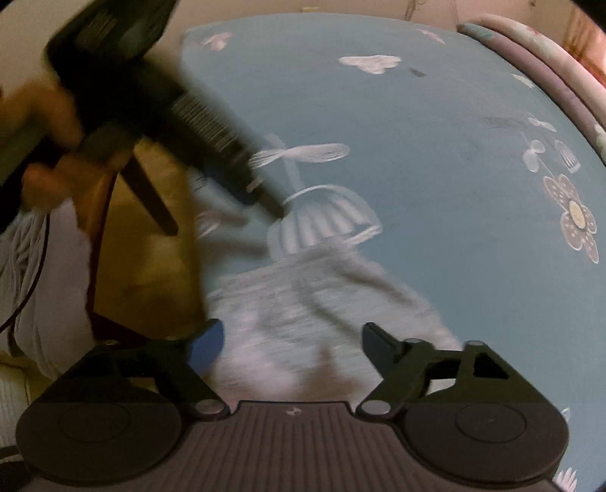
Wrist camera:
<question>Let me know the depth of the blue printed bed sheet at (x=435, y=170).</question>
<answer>11.6 in</answer>
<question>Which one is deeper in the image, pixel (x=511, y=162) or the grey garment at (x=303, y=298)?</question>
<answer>pixel (x=511, y=162)</answer>
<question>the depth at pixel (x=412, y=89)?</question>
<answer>14.5 in</answer>
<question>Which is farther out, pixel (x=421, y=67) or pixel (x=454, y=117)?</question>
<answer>pixel (x=421, y=67)</answer>
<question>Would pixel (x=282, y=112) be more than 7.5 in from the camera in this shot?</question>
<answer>yes</answer>
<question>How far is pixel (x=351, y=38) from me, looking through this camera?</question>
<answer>17.5 in</answer>
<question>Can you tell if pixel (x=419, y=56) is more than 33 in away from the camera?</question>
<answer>no</answer>
